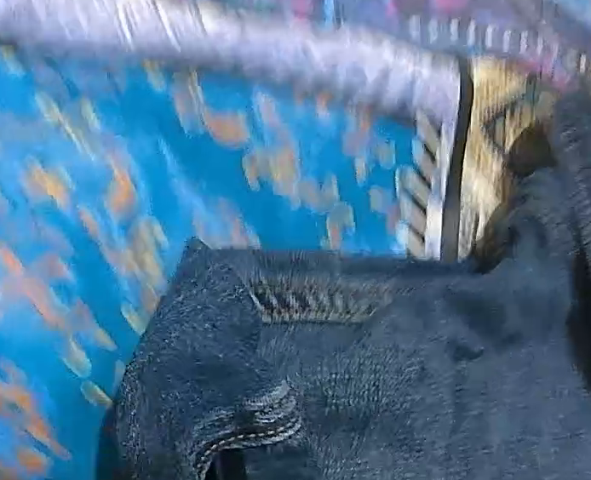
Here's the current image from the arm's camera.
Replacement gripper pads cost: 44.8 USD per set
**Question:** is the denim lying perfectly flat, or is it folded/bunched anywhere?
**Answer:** It's not perfectly flat; it's folded and bunched in places.

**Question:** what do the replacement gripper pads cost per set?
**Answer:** The replacement gripper pads cost 44.8 USD per set.

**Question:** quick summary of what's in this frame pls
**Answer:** A close-up of a dark blue denim garment with visible stitching, lying on colourful patterned fabric that includes a bright blue area with orange and cream flecks.

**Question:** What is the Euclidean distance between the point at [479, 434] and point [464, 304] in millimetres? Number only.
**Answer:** 43

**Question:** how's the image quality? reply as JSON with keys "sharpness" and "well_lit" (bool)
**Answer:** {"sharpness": "blurry", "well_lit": true}

